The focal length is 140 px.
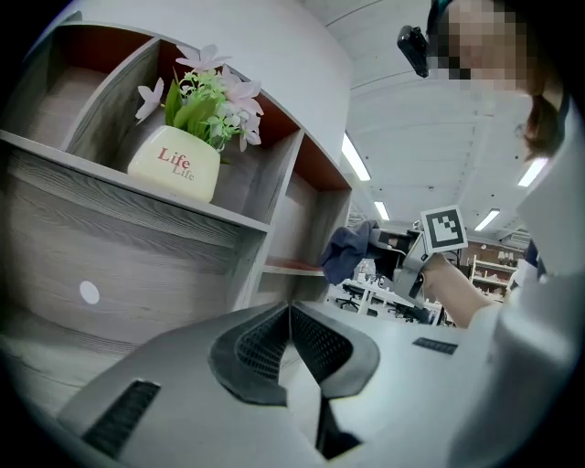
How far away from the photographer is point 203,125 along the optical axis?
13.4cm

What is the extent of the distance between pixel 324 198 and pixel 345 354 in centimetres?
47.2

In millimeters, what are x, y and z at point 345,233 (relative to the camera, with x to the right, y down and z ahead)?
(108, -1, 254)

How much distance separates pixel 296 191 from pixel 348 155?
1.79 m

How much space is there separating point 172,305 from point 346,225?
493mm

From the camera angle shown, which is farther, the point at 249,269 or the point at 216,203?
the point at 216,203

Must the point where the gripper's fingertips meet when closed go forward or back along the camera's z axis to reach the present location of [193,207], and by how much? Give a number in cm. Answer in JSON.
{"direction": "forward", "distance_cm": 3.4}

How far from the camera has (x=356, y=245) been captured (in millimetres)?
236

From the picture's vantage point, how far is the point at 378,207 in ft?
11.72

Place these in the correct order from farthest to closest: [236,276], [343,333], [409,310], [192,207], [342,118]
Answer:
[409,310] → [342,118] → [236,276] → [192,207] → [343,333]

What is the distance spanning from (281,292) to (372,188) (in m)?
3.45

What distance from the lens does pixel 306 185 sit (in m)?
0.45

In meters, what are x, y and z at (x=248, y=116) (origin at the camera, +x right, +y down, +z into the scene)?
(-0.048, -0.137, 0.129)

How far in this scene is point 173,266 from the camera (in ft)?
0.74

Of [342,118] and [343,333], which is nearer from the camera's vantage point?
[343,333]

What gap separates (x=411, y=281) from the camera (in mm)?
170

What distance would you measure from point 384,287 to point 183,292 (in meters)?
2.35

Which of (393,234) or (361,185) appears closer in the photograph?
(393,234)

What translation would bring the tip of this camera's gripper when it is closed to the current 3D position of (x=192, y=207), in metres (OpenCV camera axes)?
(-0.127, -0.085, 0.037)

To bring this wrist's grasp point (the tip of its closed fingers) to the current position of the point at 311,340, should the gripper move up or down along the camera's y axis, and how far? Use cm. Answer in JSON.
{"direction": "down", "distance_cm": 1.8}

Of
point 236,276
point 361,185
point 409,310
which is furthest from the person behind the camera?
point 361,185

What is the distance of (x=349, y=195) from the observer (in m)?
0.41

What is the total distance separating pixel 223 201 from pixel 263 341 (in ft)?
0.92

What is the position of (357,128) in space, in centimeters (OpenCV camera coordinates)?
(97.7, -151.9, 157.9)

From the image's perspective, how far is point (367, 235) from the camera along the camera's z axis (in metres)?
0.23

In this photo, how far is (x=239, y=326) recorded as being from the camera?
6.6 cm

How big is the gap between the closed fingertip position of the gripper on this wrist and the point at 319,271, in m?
0.24
